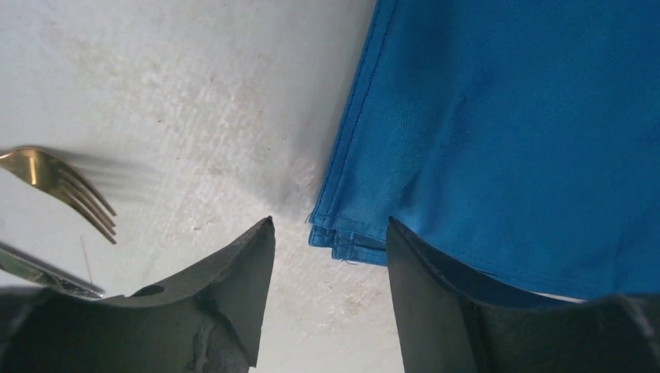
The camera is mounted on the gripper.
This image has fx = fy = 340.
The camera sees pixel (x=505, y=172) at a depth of 142 mm.
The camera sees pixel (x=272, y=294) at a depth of 193 mm.
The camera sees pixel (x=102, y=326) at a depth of 42 mm.
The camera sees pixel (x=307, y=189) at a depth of 152 mm.
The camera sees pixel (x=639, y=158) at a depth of 137 mm.
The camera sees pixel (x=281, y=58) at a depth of 121 mm.
